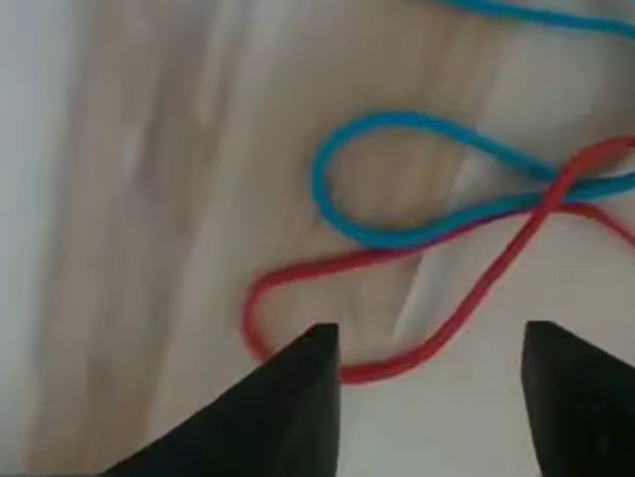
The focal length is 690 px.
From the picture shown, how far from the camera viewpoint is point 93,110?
128mm

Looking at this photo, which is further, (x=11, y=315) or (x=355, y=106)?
(x=11, y=315)

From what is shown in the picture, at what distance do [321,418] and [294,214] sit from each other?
54mm

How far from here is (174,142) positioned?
129 mm

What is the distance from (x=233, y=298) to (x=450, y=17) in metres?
0.07

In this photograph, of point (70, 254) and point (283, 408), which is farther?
point (70, 254)

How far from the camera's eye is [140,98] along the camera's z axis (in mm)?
126

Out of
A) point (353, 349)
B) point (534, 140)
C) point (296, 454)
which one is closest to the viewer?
point (296, 454)

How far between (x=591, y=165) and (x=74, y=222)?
0.327ft

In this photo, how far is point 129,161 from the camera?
13.2 centimetres

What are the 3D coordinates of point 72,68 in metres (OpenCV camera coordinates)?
(-0.043, -0.030, 0.125)

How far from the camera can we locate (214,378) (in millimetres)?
150

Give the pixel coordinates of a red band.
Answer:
[507, 258]

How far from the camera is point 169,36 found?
0.12 metres

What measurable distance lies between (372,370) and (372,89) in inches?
2.33

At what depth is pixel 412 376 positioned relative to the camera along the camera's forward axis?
145 millimetres

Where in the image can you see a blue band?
(515, 11)

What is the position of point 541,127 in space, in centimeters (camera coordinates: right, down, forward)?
(4.1, -2.0, 12.1)

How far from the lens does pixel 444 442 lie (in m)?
0.15
